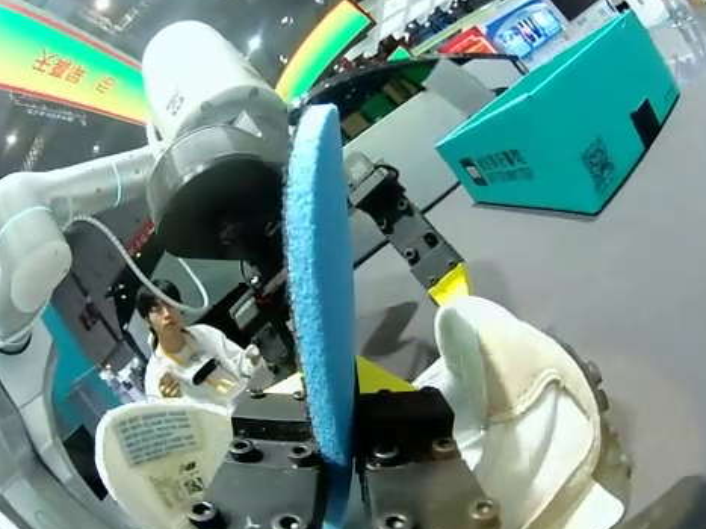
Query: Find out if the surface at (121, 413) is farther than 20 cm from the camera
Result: nope
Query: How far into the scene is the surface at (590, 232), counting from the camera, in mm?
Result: roughly 246 mm
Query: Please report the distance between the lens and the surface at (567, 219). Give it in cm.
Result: roughly 30 cm
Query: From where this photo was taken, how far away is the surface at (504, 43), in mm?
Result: roughly 5154 mm
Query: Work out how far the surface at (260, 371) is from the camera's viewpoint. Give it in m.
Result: roughly 0.69 m
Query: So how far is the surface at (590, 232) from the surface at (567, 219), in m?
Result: roughly 0.06 m
